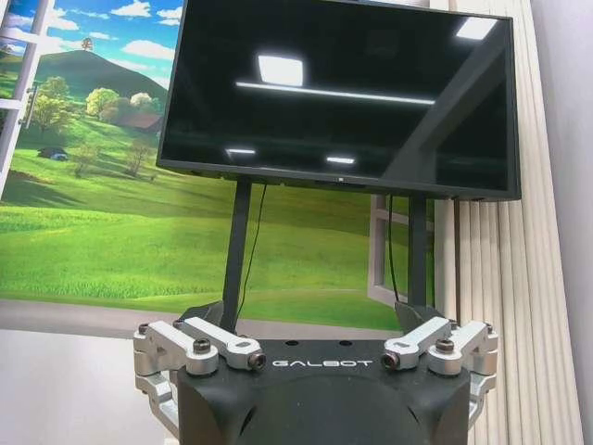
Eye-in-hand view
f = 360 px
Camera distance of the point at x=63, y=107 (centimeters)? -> 119.2 cm
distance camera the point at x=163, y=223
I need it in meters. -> 1.133 m
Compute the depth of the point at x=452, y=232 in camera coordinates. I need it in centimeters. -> 105.9 cm
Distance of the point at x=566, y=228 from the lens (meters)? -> 1.084 m
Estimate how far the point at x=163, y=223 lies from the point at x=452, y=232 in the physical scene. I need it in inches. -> 34.5 in
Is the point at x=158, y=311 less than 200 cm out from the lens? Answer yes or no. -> yes
